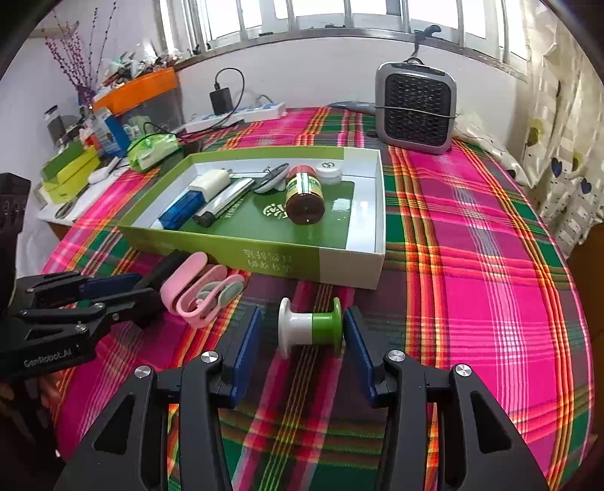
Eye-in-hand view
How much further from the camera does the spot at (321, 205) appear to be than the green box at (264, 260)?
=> 3 centimeters.
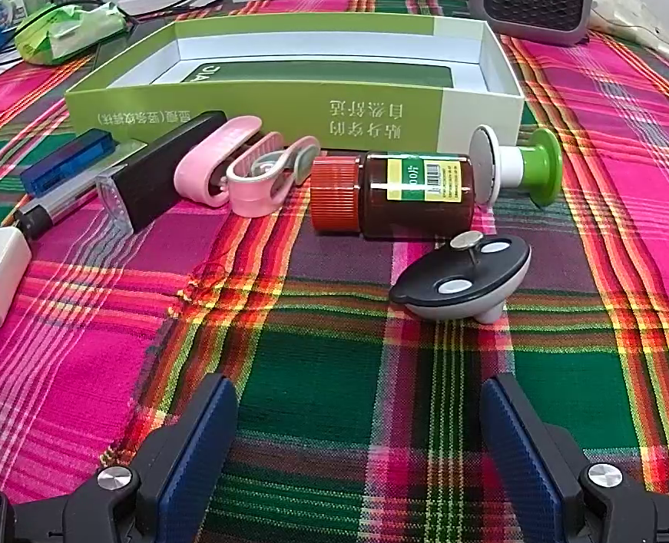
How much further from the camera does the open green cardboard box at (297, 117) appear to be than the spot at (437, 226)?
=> 5 centimeters.
